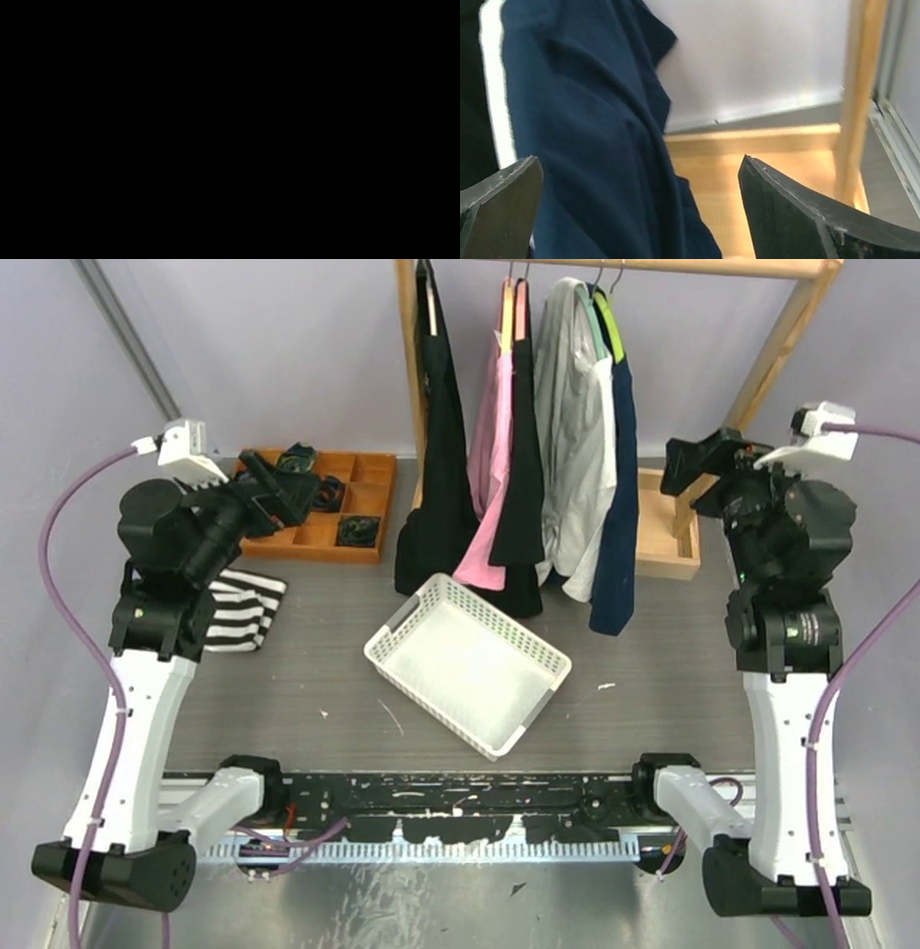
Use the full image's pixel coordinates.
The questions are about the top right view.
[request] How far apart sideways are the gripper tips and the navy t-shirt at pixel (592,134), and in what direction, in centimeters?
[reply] 3.2 centimeters to the left
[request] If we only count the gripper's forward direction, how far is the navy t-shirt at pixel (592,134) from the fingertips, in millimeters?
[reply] 74 millimeters
